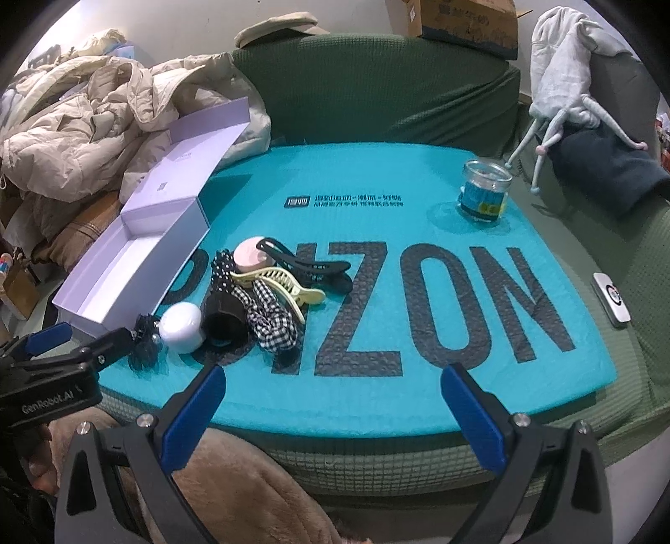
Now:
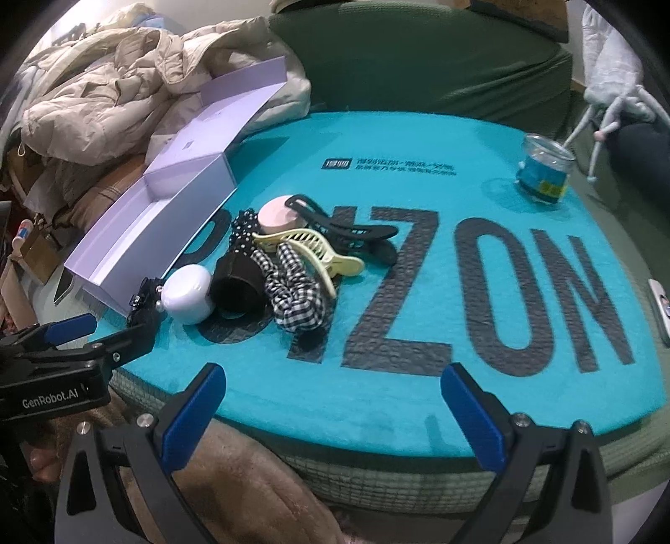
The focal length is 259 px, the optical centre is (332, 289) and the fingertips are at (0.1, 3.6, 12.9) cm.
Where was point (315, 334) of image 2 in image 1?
[291, 352]
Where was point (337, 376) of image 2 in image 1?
[312, 383]
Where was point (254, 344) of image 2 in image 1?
[242, 364]
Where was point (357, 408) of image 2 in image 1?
[331, 406]
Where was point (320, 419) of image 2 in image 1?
[303, 417]
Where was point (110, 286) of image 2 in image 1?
[108, 322]
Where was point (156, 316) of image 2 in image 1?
[154, 348]
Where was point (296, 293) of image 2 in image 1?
[273, 321]
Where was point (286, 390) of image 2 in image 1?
[273, 398]
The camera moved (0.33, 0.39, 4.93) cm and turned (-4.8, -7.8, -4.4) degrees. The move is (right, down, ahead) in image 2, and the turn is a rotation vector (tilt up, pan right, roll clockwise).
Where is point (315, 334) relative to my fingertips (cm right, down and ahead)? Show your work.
In image 1: (291, 352)
Lens distortion: small
Corrected for the turn = (291, 352) rotated by (4.8, 7.8, 4.4) degrees = (323, 327)
Shift in x = 323 - 315 = 8 px, too small to triangulate
Estimated depth ≈ 18.2 cm
Right of the camera = (x - centre x) * depth / focal length = (315 - 332) * 18.2 / 259 = -1.2 cm
Down from the camera = (y - centre y) * depth / focal length = (334 - 289) * 18.2 / 259 = 3.2 cm
Offset = (right, down, depth) - fingertips = (-1.2, 3.2, 18.2) - (0.1, 3.6, 12.9) = (-1.3, -0.4, 5.3) cm
If I closed now, would that point be between the fingertips? no
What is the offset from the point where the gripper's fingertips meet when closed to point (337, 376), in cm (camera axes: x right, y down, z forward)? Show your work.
In image 1: (312, 383)
Lens distortion: too large to triangulate
Estimated depth ≈ 16.1 cm
Right of the camera ≈ 0.3 cm
Down from the camera ≈ 5.6 cm
Offset = (right, down, depth) - fingertips = (0.3, 5.6, 16.1) - (0.1, 3.6, 12.9) = (0.2, 2.0, 3.2) cm
If I closed now, would that point be between the fingertips? no
